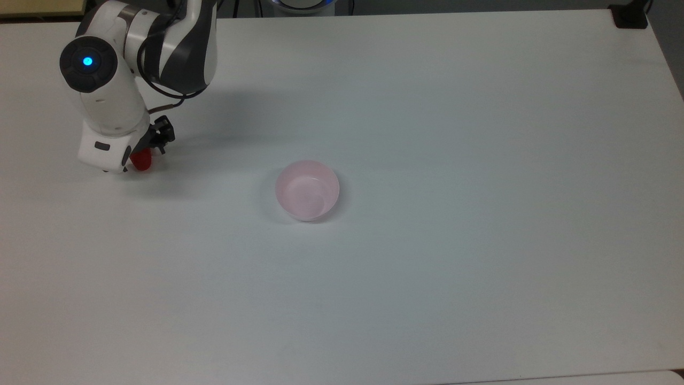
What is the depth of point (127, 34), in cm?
64.9
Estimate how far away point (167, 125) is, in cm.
84.2
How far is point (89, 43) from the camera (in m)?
0.591
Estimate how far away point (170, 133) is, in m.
0.866
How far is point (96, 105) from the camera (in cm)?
61.1
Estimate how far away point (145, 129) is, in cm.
74.7
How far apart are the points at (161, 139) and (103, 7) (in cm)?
28.5
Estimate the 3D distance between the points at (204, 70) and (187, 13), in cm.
7.9
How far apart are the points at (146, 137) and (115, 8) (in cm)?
20.8
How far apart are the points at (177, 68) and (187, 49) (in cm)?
2.9
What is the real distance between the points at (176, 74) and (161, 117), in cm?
20.4
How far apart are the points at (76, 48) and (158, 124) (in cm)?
26.0
